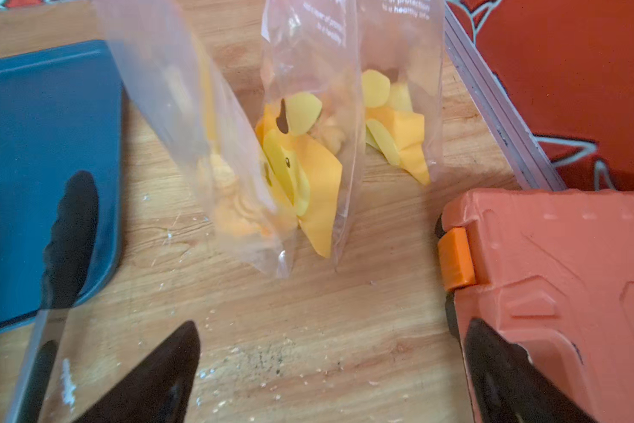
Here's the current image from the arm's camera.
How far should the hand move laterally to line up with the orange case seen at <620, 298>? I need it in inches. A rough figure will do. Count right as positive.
7
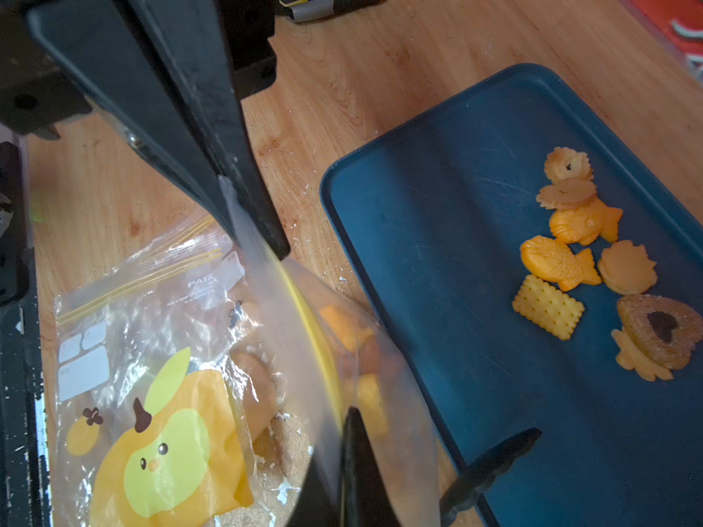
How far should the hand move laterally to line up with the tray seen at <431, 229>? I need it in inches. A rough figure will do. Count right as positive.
3
